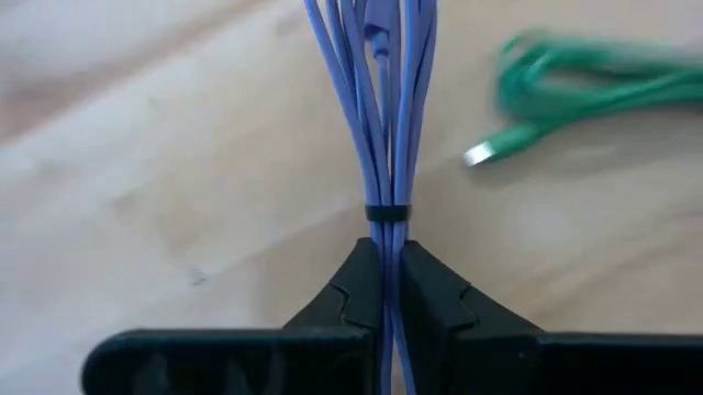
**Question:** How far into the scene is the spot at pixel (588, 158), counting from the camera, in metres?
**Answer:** About 0.130 metres.

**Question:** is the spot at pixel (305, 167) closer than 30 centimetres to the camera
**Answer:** Yes.

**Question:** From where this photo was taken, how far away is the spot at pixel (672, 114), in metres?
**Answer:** About 0.129 metres.

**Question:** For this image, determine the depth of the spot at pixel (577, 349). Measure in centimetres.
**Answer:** About 3.5 centimetres.

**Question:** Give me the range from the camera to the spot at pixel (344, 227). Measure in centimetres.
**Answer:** About 13.7 centimetres.

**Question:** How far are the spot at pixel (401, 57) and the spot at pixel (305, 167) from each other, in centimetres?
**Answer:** About 5.6 centimetres.

